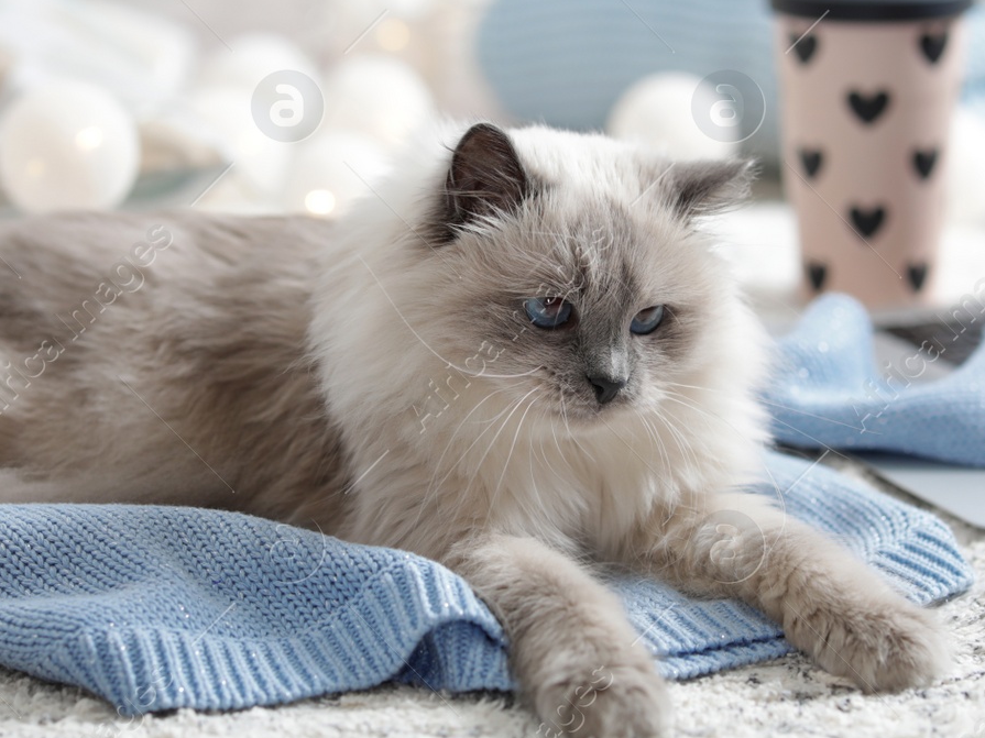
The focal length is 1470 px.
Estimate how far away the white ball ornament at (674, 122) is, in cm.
221.9
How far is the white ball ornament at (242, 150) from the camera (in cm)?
229.9
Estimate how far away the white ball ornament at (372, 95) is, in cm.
233.0
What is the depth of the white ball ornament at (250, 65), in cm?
259.0
